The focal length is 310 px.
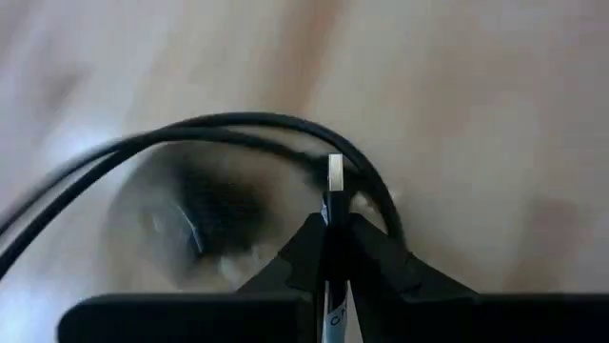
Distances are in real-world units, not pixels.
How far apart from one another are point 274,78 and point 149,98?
70 mm

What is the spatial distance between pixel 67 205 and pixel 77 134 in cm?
3.9

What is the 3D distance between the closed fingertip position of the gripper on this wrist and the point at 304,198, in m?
0.026

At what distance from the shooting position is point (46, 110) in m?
0.177

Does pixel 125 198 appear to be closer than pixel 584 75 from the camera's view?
No

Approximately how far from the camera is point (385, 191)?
4.91 inches

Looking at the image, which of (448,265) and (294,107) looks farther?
(294,107)

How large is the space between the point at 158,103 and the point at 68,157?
0.191ft

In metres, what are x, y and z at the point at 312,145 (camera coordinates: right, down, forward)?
(0.002, -0.013, 0.136)

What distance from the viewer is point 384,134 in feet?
0.439

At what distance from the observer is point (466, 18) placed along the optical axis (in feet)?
0.457

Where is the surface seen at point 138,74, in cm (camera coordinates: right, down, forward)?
(-9.4, -5.5, 16.9)

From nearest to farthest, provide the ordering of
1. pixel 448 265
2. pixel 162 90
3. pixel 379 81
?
pixel 448 265
pixel 379 81
pixel 162 90

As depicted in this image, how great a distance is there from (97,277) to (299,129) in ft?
0.388

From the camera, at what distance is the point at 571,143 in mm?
118

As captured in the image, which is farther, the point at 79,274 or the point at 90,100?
the point at 90,100

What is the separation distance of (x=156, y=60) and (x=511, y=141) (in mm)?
179

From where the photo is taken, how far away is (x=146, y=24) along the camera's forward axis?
7.00 inches

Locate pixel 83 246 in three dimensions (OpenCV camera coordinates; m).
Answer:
(-0.110, 0.035, 0.150)

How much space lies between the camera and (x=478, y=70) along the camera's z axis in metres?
0.132

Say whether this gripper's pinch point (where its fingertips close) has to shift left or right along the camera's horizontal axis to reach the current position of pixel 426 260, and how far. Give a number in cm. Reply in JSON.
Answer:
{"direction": "right", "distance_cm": 3.6}

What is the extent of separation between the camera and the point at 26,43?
194 mm

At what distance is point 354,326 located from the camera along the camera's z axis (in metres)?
0.117

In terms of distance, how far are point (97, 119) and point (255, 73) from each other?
93mm

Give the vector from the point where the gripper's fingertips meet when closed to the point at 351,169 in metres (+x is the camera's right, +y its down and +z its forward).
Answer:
(0.009, -0.021, 0.021)

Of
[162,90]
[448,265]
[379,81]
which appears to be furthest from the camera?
[162,90]

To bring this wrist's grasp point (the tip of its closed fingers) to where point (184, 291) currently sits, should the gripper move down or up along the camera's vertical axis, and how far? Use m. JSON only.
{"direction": "down", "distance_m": 0.032}
